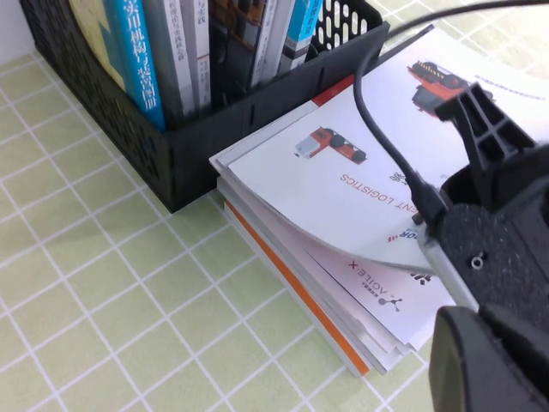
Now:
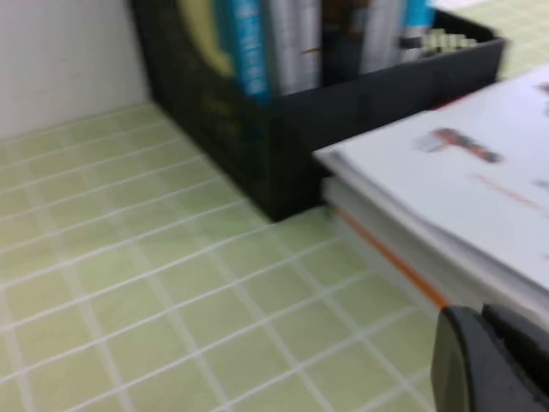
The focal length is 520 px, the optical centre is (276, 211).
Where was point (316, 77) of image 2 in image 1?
[204, 76]
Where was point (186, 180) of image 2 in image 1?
[86, 164]
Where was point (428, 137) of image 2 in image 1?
[306, 142]
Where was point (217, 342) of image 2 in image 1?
[130, 341]
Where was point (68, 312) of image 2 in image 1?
out of view
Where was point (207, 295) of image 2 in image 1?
[118, 296]
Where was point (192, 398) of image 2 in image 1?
[114, 395]
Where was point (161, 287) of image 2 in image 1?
[76, 290]
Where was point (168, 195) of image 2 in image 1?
[71, 184]
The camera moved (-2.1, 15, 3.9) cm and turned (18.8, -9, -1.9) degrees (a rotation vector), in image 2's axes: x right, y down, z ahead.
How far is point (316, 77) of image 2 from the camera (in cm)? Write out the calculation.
Match in image 1: (204, 76)
Lens distortion: small
Corrected for the turn = (204, 76) rotated by (-18.8, 9, 1.9) degrees = (289, 249)
Shift in y = 249 - 77 = 172 px
Pixels from centre = 249 - 211 = 38 px
Depth = (focal length * move down - pixels from centre * move ahead) / shift = (520 * 15 - 38 * 3.9) / 172 = (7800 - 148.2) / 172 = 7651.8 / 172 = 44.5 cm
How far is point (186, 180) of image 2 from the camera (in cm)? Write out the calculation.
Match in image 1: (86, 164)
Lens distortion: small
Corrected for the turn = (86, 164) rotated by (-18.8, 9, 1.9) degrees = (170, 331)
Shift in y = 331 - 180 = 151 px
Pixels from centre = 331 - 211 = 120 px
Depth = (focal length * move down - pixels from centre * move ahead) / shift = (520 * 15 - 120 * 3.9) / 151 = (7800 - 468) / 151 = 7332 / 151 = 48.6 cm
